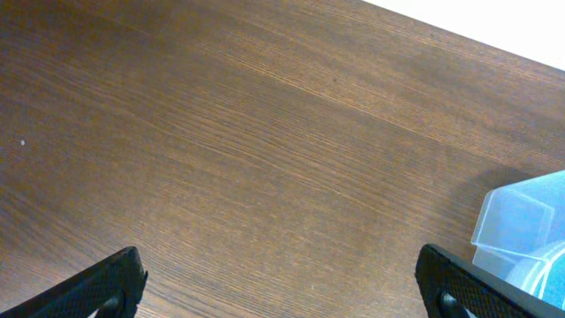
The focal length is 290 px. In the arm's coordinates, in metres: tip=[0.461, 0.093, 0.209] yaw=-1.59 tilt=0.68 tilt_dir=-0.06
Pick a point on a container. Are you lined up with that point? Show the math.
Container: pixel (518, 235)
Where the gripper would land, going straight down: (277, 237)
Offset right in the image ≈ 0.259 m
Offset up in the image ≈ 0.002 m
Image right, in the arm's axes = (cos(yaw), sin(yaw)) = (cos(-1.59), sin(-1.59)) = (-0.019, -1.000)
Image up, in the arm's axes = (-sin(yaw), cos(yaw)) = (1.000, -0.019)
Move = offset right × image right + offset up × image up = 0.259 × (-0.019, -1.000) + 0.002 × (1.000, -0.019) = (-0.003, -0.259) m
Target = tip + move = (0.461, 0.093) + (-0.003, -0.259) = (0.458, -0.166) m
Distance to move = √((-0.003)² + (-0.259)²) = 0.259 m
Lined up (within 0.02 m)? 0.259 ≥ 0.02, so no
